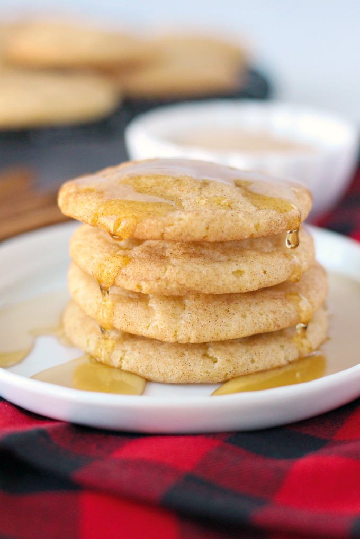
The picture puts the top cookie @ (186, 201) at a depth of 0.258 m.
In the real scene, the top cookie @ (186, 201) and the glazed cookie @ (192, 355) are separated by 0.046 m, point to point.
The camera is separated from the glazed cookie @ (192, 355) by 0.265 m.
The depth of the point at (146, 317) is 0.263 m.
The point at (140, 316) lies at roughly 0.263 m from the camera.
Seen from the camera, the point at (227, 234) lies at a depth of 0.253 m.
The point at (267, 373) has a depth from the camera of 0.266 m.
